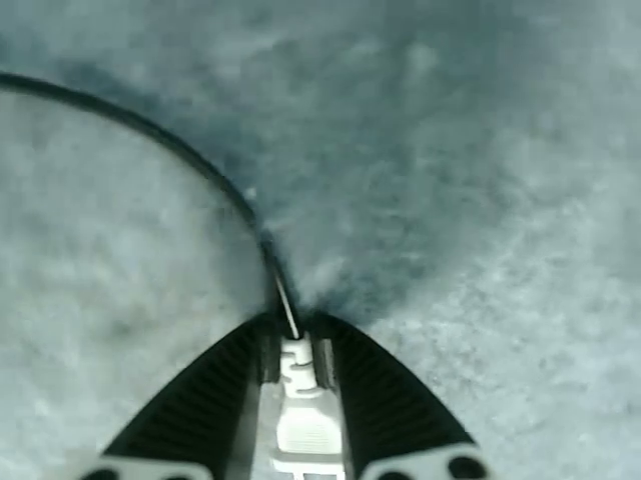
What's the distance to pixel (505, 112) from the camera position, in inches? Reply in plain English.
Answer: Pixel (505, 112) lies at roughly 3.7in from the camera.
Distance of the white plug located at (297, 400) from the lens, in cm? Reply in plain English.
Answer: The white plug located at (297, 400) sits 11.4cm from the camera.
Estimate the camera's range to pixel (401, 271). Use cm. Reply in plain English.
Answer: From the viewpoint of this photo, pixel (401, 271) is 10.9cm away.
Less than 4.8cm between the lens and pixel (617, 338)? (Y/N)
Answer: N
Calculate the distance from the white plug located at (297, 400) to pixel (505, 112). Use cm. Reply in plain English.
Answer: The real-world distance between the white plug located at (297, 400) and pixel (505, 112) is approximately 8.3cm.
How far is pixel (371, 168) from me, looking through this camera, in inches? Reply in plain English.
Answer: The estimated depth of pixel (371, 168) from the camera is 3.8in.
